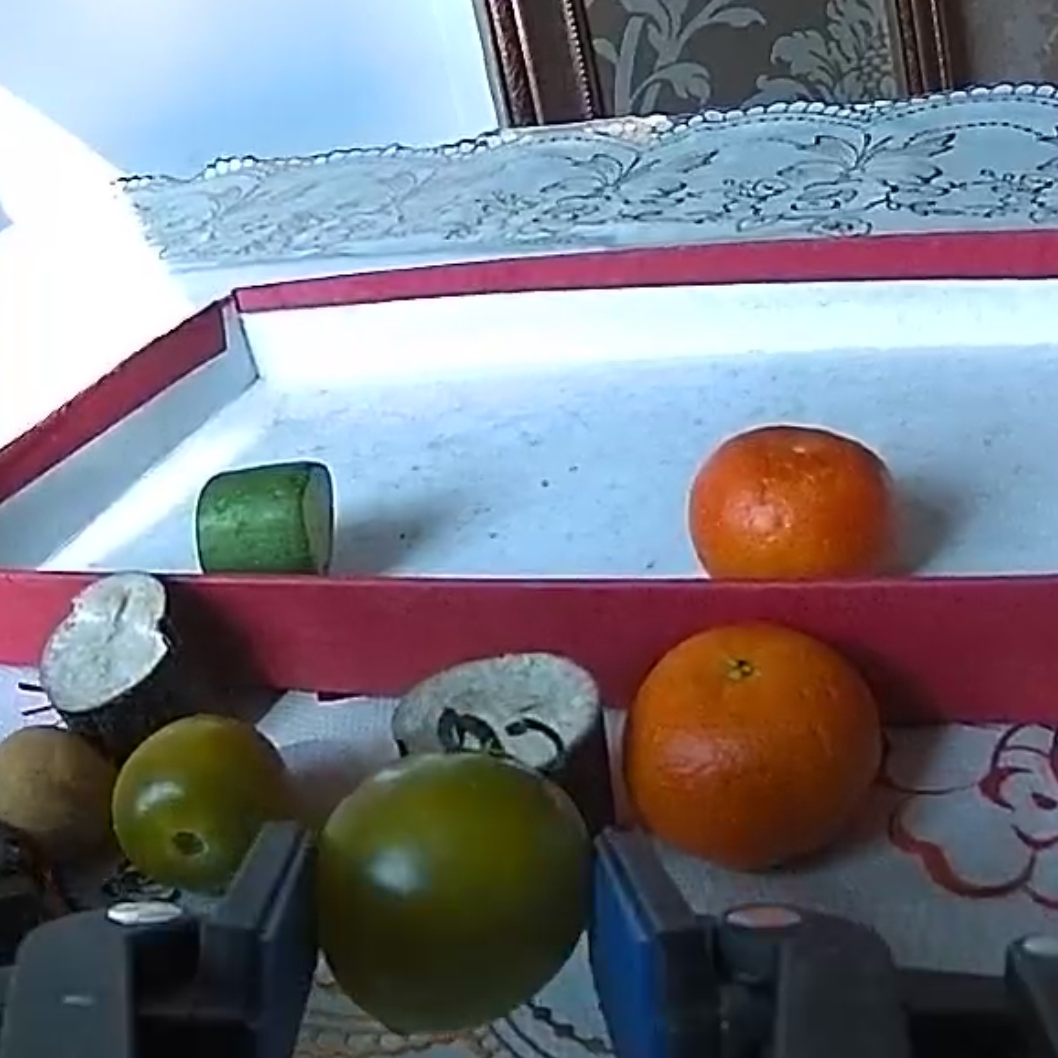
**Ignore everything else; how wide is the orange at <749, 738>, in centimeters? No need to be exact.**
About 4cm

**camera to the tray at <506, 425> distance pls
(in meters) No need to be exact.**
About 0.40m

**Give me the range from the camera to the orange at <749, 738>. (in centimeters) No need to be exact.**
About 21cm

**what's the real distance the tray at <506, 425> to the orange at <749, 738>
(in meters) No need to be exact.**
About 0.21m

